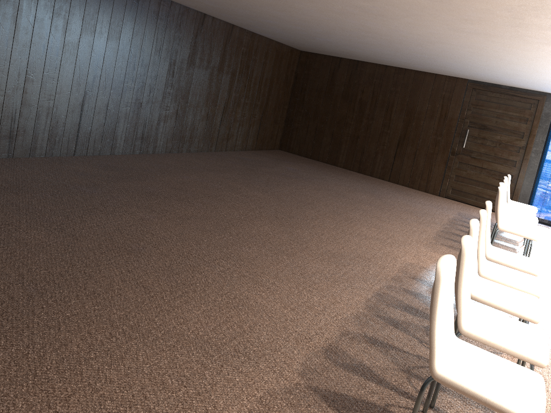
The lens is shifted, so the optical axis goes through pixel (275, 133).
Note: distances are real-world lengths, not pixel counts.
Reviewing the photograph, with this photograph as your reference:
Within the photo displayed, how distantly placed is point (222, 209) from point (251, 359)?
2.86 m

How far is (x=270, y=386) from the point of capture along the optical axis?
7.99 ft

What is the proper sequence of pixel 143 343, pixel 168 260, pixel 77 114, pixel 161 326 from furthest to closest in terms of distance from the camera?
pixel 77 114 → pixel 168 260 → pixel 161 326 → pixel 143 343

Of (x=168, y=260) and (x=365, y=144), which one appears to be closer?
(x=168, y=260)

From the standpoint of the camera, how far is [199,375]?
2.40 meters

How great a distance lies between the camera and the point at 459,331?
2.53 meters

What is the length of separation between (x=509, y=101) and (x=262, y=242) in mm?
6747

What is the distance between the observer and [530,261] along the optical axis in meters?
4.23

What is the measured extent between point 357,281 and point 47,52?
4.48m

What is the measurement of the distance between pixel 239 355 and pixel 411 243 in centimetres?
358

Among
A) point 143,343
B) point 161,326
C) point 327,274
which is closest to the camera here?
point 143,343

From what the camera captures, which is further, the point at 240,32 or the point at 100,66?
the point at 240,32

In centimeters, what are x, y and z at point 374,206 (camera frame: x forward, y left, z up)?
(738, -155, -114)

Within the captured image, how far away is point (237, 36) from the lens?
899 cm

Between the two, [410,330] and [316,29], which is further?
[316,29]

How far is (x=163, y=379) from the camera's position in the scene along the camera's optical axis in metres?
2.31

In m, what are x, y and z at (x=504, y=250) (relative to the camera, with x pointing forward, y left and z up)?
(4.39, -2.14, -1.09)

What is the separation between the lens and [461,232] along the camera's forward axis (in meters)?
6.90

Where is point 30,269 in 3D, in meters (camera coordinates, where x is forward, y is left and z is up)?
(3.11, 1.62, -0.90)

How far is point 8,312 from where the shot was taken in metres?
2.59

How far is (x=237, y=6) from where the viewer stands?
642cm

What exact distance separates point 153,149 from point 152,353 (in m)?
5.50

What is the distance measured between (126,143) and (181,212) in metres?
2.64
